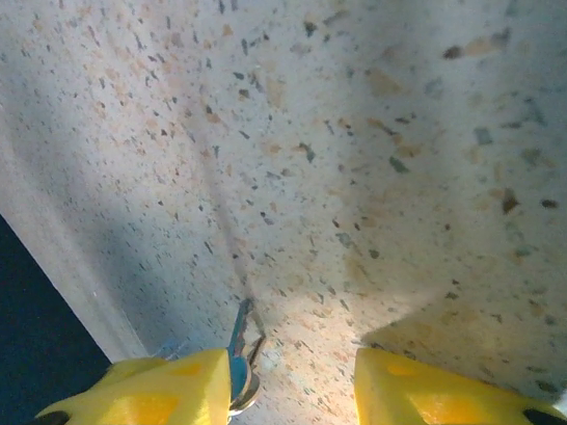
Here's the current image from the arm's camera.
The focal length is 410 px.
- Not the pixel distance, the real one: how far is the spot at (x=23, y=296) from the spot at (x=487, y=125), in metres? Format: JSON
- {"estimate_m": 0.634}
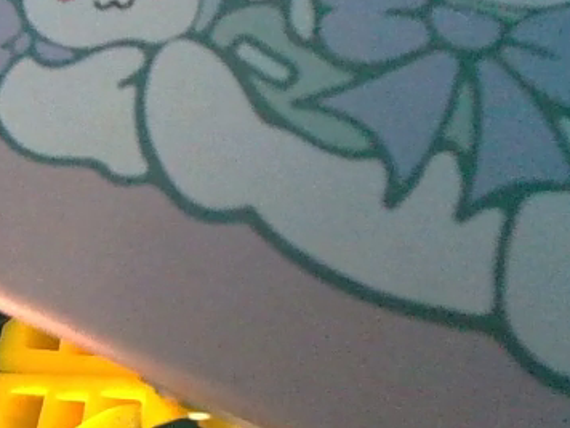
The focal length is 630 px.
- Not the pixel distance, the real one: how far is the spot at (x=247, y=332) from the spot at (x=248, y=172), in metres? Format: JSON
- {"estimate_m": 0.014}
